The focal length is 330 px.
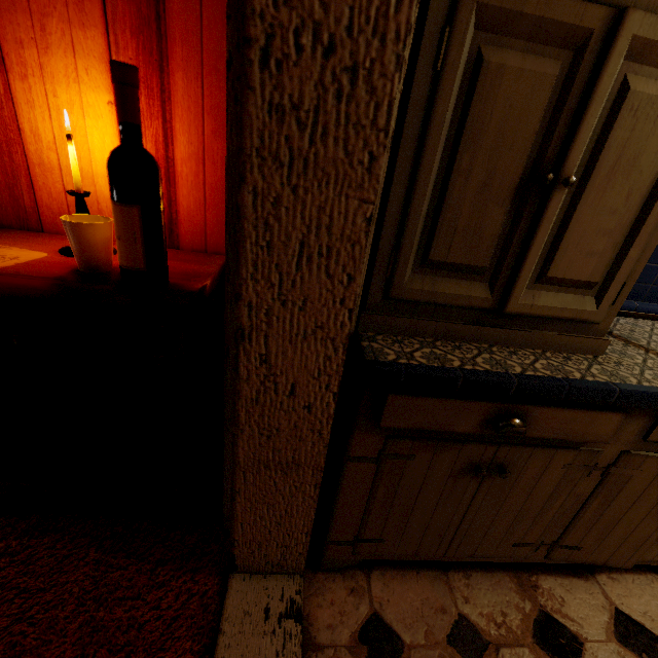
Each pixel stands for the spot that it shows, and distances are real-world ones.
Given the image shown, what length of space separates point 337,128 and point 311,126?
0.13 ft

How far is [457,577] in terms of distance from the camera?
1.12 metres

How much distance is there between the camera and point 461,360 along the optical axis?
775 mm

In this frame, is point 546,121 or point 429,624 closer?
point 546,121

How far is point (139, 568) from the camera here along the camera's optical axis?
1006 millimetres

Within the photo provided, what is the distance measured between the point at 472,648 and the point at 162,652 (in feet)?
2.79

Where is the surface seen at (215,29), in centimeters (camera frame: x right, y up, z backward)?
(-33, 87, -95)

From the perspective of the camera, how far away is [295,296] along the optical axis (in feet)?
2.02

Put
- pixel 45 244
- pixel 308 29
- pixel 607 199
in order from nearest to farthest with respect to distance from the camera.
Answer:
pixel 308 29, pixel 607 199, pixel 45 244

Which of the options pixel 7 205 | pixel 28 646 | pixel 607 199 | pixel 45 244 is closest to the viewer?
pixel 607 199

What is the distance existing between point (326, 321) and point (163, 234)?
0.49 metres

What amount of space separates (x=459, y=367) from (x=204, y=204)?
995mm

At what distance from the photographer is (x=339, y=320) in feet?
2.11

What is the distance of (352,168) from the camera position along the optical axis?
524 mm

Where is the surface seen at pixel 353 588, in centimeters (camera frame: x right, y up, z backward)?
(8, -82, -104)

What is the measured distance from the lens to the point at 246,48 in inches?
17.7

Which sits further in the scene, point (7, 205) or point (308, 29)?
point (7, 205)

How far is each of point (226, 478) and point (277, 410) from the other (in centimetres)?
46

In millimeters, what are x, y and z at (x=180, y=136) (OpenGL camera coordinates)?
(-481, 624, -1064)

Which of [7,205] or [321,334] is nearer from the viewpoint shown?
[321,334]

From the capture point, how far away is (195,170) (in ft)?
3.64

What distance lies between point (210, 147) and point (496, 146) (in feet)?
2.85

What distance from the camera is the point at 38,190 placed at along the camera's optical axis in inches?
43.7
